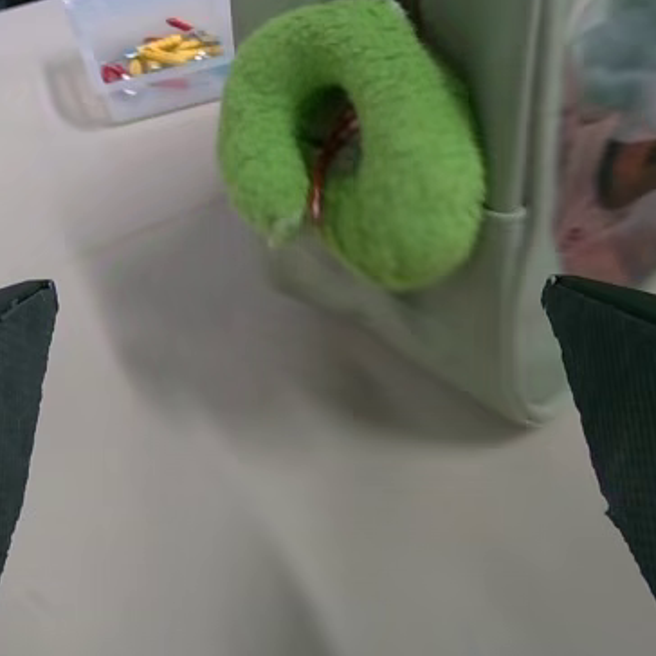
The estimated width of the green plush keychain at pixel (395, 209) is 5.1 cm.
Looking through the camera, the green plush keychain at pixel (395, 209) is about 13.6 cm away.
